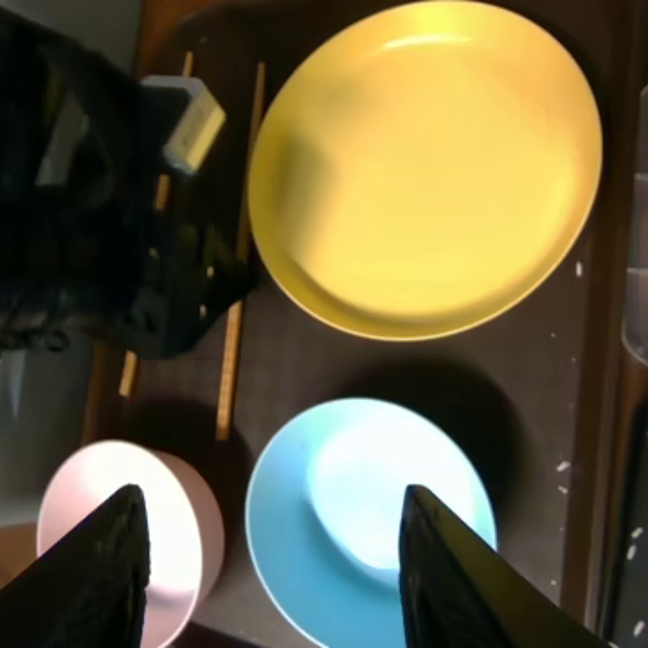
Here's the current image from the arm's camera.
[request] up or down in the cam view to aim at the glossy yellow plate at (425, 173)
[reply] Up
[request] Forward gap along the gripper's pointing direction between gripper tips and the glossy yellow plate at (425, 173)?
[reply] 25.5 cm
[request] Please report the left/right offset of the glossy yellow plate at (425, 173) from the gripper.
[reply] Right 8.6 cm
